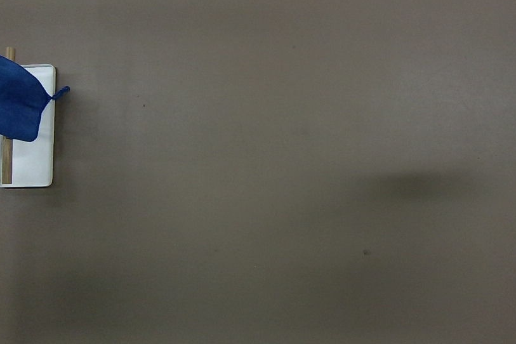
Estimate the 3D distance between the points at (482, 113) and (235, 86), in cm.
49.3
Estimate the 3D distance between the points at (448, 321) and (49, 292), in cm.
76.0
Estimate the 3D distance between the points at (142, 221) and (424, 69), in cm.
63.5
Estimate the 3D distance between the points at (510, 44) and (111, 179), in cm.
84.1
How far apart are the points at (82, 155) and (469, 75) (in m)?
0.785
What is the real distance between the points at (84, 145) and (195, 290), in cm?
35.6
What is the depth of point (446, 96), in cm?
86.1
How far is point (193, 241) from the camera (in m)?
0.838
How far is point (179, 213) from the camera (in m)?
0.843
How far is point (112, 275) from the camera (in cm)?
82.9
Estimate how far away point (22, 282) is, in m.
0.815
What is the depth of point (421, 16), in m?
0.879
